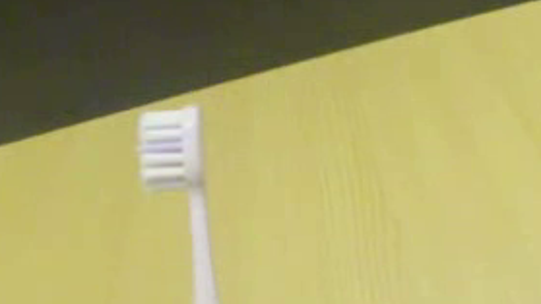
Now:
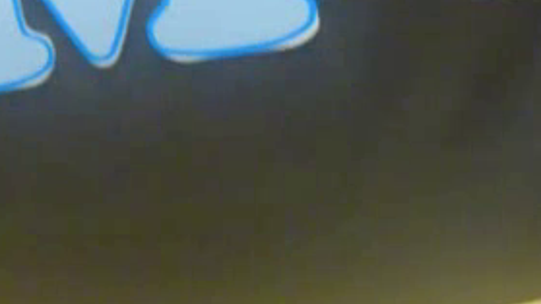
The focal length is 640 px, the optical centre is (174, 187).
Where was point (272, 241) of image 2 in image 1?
out of view
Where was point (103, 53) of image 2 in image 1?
out of view
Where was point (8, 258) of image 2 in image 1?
out of view
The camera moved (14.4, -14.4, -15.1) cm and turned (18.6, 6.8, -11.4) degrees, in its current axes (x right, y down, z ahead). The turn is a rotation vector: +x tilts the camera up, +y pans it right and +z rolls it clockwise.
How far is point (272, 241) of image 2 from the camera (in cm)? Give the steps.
Same point in image 1: out of view, so can't triangulate
Depth ≈ 61.2 cm
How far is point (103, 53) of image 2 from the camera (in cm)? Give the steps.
Same point in image 1: out of view, so can't triangulate
Depth ≈ 54.1 cm
